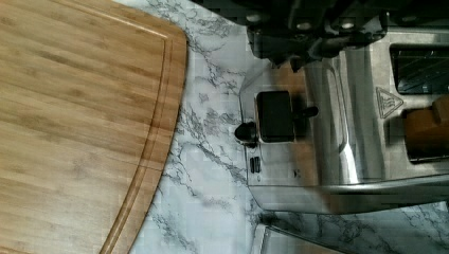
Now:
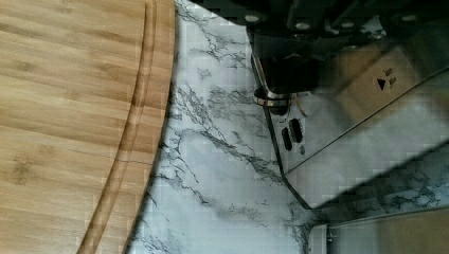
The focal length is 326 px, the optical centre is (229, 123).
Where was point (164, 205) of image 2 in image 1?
[167, 195]
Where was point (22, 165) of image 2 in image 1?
[78, 167]
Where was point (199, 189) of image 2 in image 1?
[191, 186]
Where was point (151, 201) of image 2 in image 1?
[159, 192]
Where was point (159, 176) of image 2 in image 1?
[165, 175]
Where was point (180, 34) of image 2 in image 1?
[189, 63]
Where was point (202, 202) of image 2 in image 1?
[192, 195]
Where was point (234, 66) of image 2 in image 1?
[227, 92]
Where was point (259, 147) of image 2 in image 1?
[236, 158]
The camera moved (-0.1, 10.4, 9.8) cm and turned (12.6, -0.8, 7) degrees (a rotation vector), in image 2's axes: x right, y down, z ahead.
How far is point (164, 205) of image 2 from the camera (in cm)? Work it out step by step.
Same point in image 1: (167, 195)
Lens distortion: small
Corrected for the turn = (167, 195) rotated by (-12.6, 0.8, -7) degrees = (181, 283)
Shift in y = 283 - 205 = 78 px
Pixels from centre = 283 - 123 = 160 px
Depth = (focal length * move down - pixels from centre * move ahead) / shift = (326 * 10.4 - 160 * 9.8) / 78 = (3390.4 - 1568) / 78 = 1822.4 / 78 = 23.4 cm
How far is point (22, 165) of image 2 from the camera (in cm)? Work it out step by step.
Same point in image 1: (78, 167)
Lens distortion: small
Corrected for the turn = (78, 167) rotated by (-12.6, 0.8, -7) degrees = (86, 262)
Shift in y = 262 - 165 = 97 px
Pixels from centre = 262 - 123 = 139 px
Depth = (focal length * move down - pixels from centre * move ahead) / shift = (326 * 10.4 - 139 * 9.8) / 97 = (3390.4 - 1362.2) / 97 = 2028.2 / 97 = 20.9 cm
